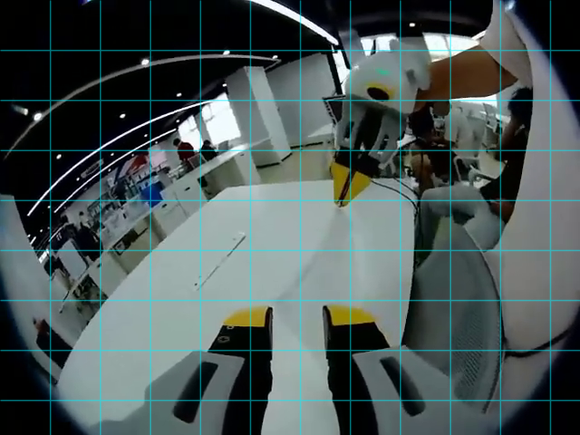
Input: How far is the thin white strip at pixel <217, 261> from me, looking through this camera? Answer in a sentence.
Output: Its depth is about 0.630 meters.
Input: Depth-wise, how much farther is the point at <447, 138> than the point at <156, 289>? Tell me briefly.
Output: By about 0.685 meters.
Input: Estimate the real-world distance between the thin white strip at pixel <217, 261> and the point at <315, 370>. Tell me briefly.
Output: Roughly 0.495 meters in a straight line.
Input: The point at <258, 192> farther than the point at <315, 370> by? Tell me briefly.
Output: By about 0.796 meters.
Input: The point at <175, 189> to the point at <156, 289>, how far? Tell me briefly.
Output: About 1.996 meters apart.
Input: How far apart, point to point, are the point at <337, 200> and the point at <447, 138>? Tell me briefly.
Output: Straight line: 1.869 meters.
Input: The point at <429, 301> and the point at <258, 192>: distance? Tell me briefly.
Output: About 0.960 meters apart.
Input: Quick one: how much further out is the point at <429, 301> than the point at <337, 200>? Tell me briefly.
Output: Looks like 0.051 meters.
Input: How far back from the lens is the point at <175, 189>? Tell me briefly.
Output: 2.158 meters, roughly.
